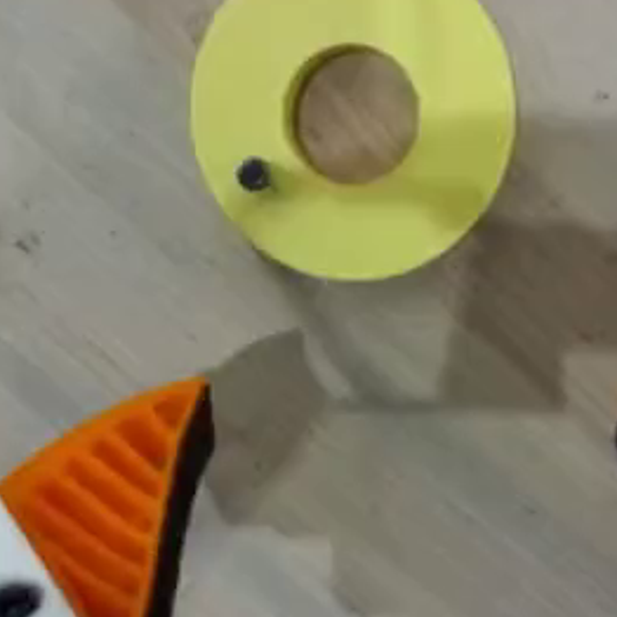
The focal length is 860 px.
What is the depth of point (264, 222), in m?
0.246
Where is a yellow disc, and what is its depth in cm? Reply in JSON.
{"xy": [302, 12], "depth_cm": 23.3}
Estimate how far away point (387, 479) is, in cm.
27.6
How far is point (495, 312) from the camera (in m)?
0.262
